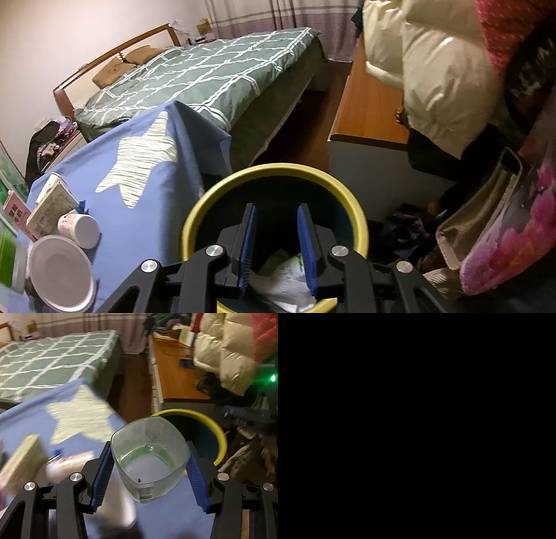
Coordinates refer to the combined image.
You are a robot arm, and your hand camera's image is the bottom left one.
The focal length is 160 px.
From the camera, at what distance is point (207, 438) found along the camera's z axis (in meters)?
0.478

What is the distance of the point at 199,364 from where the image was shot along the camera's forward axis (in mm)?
525

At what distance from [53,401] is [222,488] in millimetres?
473

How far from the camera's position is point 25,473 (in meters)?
0.208

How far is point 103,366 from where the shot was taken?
1196 millimetres

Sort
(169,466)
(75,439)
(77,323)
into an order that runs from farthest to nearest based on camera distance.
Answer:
(77,323) > (75,439) > (169,466)

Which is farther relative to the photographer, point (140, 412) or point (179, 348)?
point (140, 412)

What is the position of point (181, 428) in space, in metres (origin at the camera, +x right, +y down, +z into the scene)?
(0.142, 0.010, 0.526)

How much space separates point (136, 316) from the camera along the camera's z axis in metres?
2.392

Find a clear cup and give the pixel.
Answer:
(150, 459)

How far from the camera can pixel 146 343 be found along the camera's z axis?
105.92 inches

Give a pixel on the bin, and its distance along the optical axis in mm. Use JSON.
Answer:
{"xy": [217, 429], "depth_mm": 435}

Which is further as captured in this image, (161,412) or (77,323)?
(77,323)

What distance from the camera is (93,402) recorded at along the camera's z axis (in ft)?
1.434

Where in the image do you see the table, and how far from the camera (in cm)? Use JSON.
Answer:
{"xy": [75, 401], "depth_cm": 43.5}

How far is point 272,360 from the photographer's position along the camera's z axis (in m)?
0.290

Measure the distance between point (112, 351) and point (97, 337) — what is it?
392 millimetres

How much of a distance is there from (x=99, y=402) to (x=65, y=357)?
3.414 feet

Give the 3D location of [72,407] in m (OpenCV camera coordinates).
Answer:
(-0.185, -0.049, 0.421)

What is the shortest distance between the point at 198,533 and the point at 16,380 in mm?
1335
